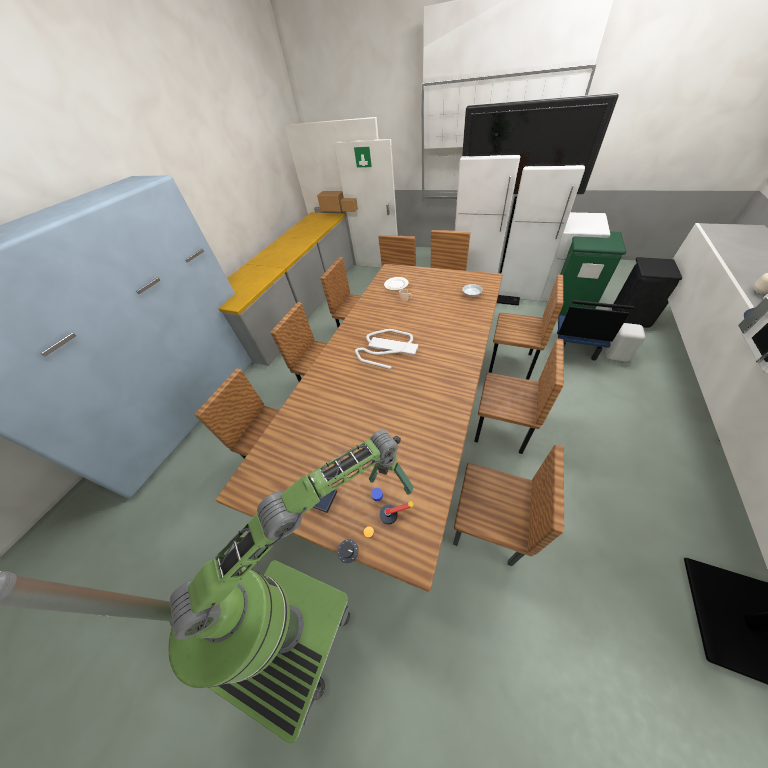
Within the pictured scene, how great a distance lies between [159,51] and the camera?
9.185ft

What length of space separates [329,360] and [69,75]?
9.695 feet

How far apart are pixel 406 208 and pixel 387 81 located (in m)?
1.53

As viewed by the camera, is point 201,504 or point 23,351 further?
point 201,504

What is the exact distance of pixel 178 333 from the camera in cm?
280.2

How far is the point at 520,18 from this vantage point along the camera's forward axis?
3068mm

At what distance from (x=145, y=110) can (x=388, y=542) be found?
4.26 meters

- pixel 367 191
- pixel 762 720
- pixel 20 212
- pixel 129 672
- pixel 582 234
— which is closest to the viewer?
pixel 762 720

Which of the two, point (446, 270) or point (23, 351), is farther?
point (446, 270)

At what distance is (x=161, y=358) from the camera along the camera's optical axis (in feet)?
8.87

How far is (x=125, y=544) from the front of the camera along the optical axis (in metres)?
2.45

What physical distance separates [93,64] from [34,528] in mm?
3940

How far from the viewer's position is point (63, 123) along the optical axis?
7.632 feet

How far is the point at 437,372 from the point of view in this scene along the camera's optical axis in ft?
7.59

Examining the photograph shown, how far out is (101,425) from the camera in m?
2.37

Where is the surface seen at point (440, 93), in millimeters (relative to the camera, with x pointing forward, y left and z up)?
(3693, -701, 3605)

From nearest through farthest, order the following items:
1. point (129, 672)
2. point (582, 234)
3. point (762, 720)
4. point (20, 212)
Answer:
point (762, 720) < point (129, 672) < point (20, 212) < point (582, 234)

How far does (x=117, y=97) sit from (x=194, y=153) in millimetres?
724

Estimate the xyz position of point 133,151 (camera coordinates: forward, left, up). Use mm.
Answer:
(2770, 2331, 2164)

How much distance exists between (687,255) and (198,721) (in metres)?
5.36

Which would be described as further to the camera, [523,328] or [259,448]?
[523,328]

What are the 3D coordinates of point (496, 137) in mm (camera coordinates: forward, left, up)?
(2966, -1121, 2457)

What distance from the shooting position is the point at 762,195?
133.63 inches
